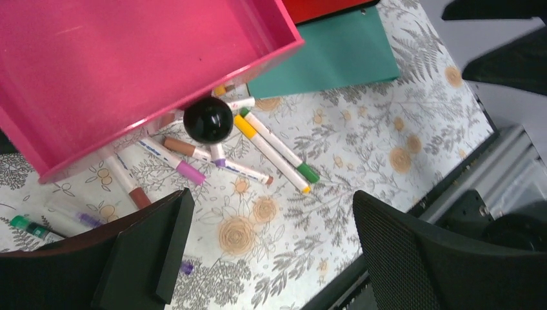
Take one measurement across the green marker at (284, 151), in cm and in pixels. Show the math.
True size ≈ 12.4 cm
Endpoints: (241, 110), (316, 181)
Size in pixels = √((316 − 241)² + (181 − 110)²) = 103 px
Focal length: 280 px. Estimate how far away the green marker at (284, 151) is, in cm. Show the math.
Depth = focal length × true size ÷ size in pixels = 280 × 12.4 ÷ 103 = 33.7 cm
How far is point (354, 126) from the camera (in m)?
0.386
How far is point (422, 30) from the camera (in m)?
0.483
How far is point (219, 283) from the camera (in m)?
0.283
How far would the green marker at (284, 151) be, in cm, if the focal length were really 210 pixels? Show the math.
Depth = focal length × true size ÷ size in pixels = 210 × 12.4 ÷ 103 = 25.3 cm
